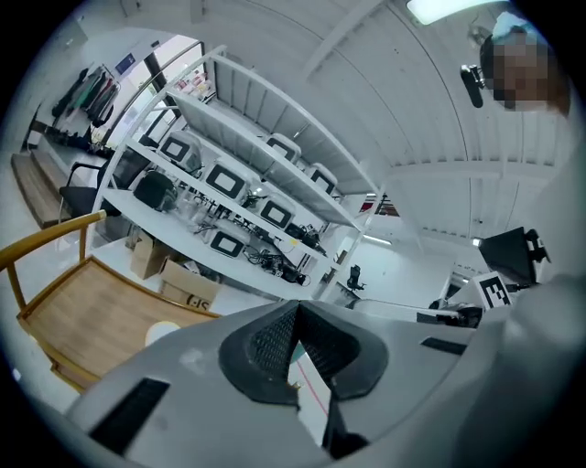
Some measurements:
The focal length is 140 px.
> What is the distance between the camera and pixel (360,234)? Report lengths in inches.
Its depth is about 49.1 in.
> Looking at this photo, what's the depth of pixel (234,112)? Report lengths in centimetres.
109.9 cm, roughly.
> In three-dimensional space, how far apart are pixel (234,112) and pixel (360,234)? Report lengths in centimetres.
That's roughly 178.4 cm.
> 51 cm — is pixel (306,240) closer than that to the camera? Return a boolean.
False
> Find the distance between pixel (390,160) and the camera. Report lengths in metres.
1.840 m or so.
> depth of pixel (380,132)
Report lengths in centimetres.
Roughly 149.5 cm.
